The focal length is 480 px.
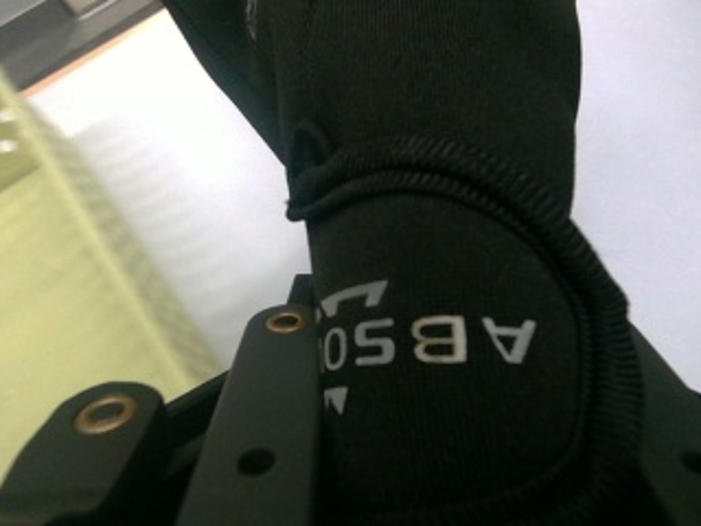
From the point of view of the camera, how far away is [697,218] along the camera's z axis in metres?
0.24

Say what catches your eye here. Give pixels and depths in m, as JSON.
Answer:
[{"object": "basket", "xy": [18, 286], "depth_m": 0.286}, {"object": "glove", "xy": [434, 264], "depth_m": 0.064}]

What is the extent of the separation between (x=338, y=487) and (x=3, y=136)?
32.4cm

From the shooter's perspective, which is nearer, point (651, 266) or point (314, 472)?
point (314, 472)

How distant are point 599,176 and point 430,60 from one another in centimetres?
22.4

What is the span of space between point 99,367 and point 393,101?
0.24 meters

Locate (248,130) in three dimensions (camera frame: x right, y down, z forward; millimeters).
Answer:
(-65, -85, 310)

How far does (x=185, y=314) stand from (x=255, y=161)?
104mm

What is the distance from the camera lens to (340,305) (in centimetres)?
7.0

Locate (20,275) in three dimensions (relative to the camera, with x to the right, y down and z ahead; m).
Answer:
(-0.191, 0.007, 0.289)

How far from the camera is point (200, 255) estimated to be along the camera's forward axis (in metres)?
0.28

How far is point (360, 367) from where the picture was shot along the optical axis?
0.07m

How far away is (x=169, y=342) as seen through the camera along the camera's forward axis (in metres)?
0.18

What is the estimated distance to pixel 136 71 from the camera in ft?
1.15

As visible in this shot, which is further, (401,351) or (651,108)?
(651,108)

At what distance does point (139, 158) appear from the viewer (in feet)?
1.03

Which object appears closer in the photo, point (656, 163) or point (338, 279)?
point (338, 279)

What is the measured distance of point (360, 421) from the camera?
6.4 centimetres
